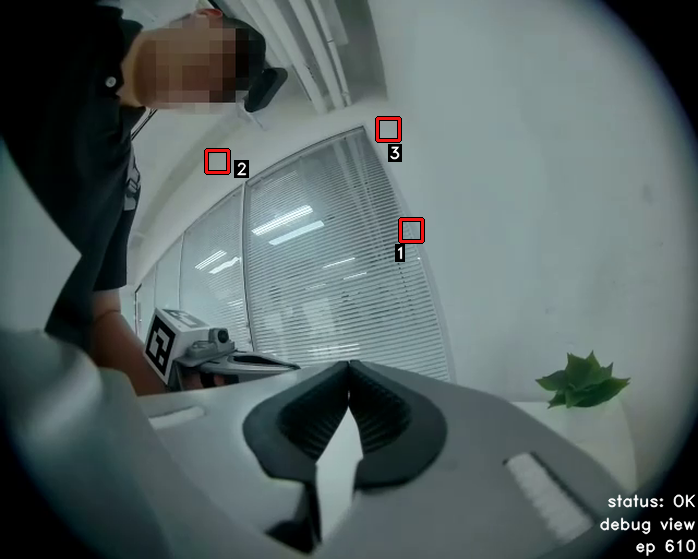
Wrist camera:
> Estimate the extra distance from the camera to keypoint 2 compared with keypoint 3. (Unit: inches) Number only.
22.0
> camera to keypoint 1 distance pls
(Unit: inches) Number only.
31.7
